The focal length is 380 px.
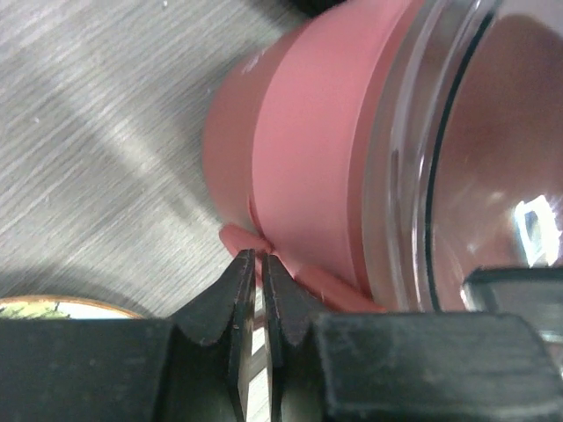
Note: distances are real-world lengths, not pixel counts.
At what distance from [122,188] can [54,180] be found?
0.036 metres

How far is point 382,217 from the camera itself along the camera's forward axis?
9.0cm

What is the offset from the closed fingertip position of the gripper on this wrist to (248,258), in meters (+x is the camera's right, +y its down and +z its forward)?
(-0.003, -0.002, -0.015)

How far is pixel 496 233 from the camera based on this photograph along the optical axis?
0.328 feet

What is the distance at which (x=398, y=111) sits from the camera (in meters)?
0.085

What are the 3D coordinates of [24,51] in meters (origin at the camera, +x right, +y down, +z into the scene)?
(-0.132, -0.082, 0.187)

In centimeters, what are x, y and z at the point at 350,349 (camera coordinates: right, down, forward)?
(0.6, 1.2, 3.2)

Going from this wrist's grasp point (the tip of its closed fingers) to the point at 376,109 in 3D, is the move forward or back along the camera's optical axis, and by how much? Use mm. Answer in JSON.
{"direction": "back", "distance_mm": 60}

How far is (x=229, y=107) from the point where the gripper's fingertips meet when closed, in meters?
0.083

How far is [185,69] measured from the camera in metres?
0.226

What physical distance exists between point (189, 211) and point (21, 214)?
93mm

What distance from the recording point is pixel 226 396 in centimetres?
6.1

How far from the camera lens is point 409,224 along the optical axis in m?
0.088

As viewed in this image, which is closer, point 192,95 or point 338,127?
point 338,127

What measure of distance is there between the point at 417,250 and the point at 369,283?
15mm

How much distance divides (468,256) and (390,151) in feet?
0.114

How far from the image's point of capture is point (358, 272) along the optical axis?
0.098 m

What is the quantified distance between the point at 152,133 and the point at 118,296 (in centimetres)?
10.4

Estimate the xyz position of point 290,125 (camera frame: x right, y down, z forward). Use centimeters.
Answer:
(0.3, -2.8, 12.3)

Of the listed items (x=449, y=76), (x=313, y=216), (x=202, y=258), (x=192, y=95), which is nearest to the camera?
(x=449, y=76)

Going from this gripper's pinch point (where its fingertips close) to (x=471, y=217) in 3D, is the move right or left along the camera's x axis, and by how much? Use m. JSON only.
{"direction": "right", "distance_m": 0.056}

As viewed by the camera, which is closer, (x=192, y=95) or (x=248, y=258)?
(x=248, y=258)

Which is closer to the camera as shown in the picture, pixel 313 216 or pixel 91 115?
pixel 313 216

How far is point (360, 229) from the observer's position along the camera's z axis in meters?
0.095

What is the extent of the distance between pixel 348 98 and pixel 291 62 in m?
0.043

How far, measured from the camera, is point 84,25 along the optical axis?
197 millimetres

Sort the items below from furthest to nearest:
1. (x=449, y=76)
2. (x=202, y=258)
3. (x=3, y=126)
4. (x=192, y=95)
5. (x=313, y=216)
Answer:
(x=202, y=258)
(x=192, y=95)
(x=3, y=126)
(x=313, y=216)
(x=449, y=76)
